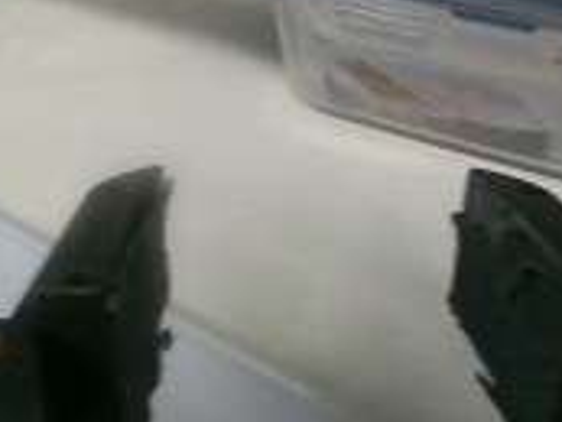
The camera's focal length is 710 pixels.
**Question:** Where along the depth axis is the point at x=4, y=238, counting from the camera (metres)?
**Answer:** The point at x=4, y=238 sits about 0.190 m away.

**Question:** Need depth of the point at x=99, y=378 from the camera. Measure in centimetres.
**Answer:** Roughly 6.8 cm.

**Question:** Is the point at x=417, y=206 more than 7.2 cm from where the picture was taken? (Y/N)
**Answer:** Y

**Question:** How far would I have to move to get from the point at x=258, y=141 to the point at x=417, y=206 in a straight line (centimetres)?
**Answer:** approx 4.4 cm

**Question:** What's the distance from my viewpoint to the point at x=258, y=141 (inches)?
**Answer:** About 7.1 in from the camera.

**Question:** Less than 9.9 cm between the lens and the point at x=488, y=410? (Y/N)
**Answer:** N

